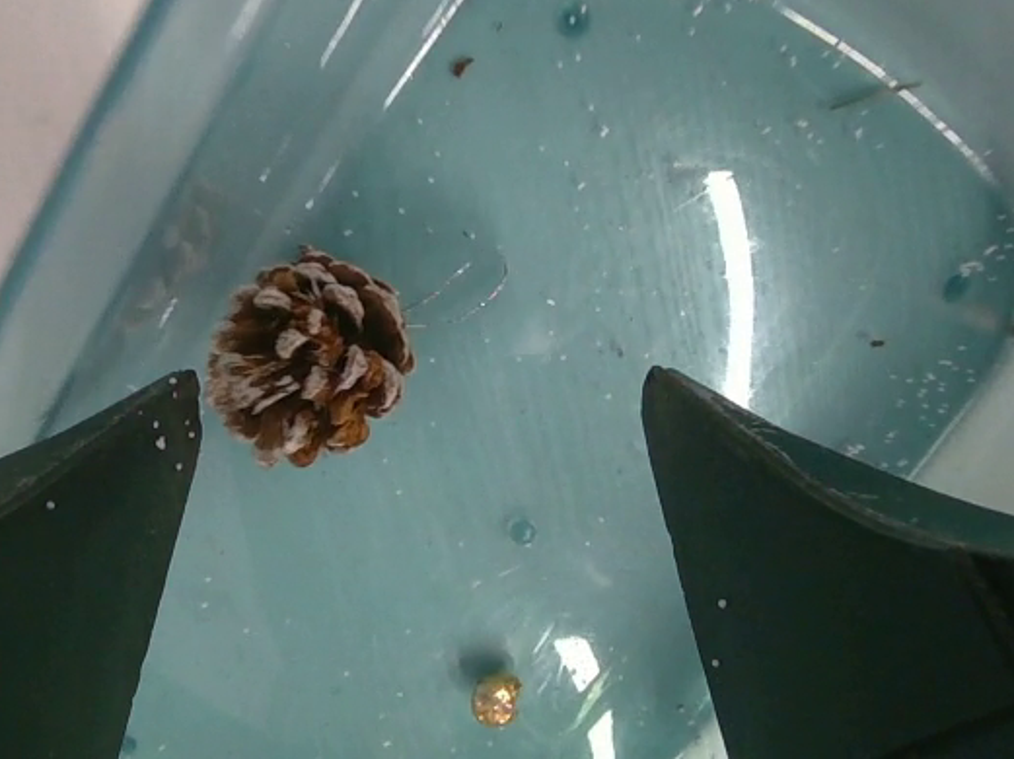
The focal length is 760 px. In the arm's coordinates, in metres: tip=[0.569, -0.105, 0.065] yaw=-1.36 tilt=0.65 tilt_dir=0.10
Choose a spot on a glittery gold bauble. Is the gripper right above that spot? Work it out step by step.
Glittery gold bauble: pixel (493, 701)
Going straight down, the gripper lands at: (414, 360)
Gap right in the image ≈ 0.023 m
Gap up in the image ≈ -0.113 m
Image right, in the arm's axes = (cos(yaw), sin(yaw)) = (cos(-1.36), sin(-1.36)) = (0.209, -0.978)
Image up, in the arm's axes = (-sin(yaw), cos(yaw)) = (0.978, 0.209)
Move = gap right · image right + gap up · image up = 0.023 · (0.209, -0.978) + (-0.113) · (0.978, 0.209) = (-0.106, -0.046) m
Target = tip + move = (0.569, -0.105) + (-0.106, -0.046) = (0.463, -0.151) m
Length of the move = √((-0.106)² + (-0.046)²) = 0.116 m
Lined up (within 0.02 m)? 0.116 ≥ 0.02, so no
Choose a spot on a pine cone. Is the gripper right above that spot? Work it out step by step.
Pine cone: pixel (312, 359)
Going straight down, the gripper lands at: (414, 360)
Gap right in the image ≈ -0.022 m
Gap up in the image ≈ 0.005 m
Image right, in the arm's axes = (cos(yaw), sin(yaw)) = (cos(-1.36), sin(-1.36)) = (0.209, -0.978)
Image up, in the arm's axes = (-sin(yaw), cos(yaw)) = (0.978, 0.209)
Move = gap right · image right + gap up · image up = -0.022 · (0.209, -0.978) + 0.005 · (0.978, 0.209) = (0.000, 0.023) m
Target = tip + move = (0.569, -0.105) + (0.000, 0.023) = (0.569, -0.082) m
Length of the move = √(0.000² + 0.023²) = 0.023 m
Lined up (within 0.02 m)? 0.023 ≥ 0.02, so no
